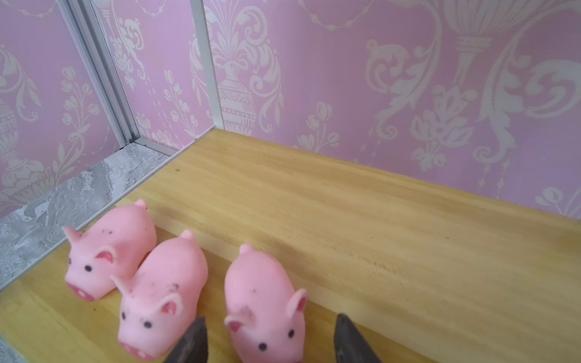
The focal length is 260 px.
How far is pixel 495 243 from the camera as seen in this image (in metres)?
0.16

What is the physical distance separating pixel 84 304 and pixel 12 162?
50.5cm

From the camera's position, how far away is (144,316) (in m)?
0.09

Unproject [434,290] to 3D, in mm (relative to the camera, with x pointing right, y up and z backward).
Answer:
(70, -51, -133)

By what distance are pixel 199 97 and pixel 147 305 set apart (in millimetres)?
403

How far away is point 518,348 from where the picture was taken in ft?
0.38

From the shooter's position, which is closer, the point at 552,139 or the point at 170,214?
the point at 170,214

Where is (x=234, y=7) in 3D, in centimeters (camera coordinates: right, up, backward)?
(-7.3, 20.8, -32.5)

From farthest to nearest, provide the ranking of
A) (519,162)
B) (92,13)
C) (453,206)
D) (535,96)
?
(92,13)
(519,162)
(535,96)
(453,206)

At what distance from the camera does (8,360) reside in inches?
9.07

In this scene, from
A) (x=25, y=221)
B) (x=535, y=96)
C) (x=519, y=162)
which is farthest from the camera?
(x=25, y=221)

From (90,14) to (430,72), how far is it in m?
0.56

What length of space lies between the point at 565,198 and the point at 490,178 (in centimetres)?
6.1

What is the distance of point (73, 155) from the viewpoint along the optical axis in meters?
0.50

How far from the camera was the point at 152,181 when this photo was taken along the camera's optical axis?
191mm

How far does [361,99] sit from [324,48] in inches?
2.75

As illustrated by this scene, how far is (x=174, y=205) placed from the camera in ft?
0.56

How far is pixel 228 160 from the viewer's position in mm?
214

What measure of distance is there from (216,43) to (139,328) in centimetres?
36.6

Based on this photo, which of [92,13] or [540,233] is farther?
[92,13]

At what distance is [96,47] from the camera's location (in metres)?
0.47

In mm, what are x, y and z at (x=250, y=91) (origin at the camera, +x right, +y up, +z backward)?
(-62, 125, -381)

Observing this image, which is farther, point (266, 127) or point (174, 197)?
point (266, 127)
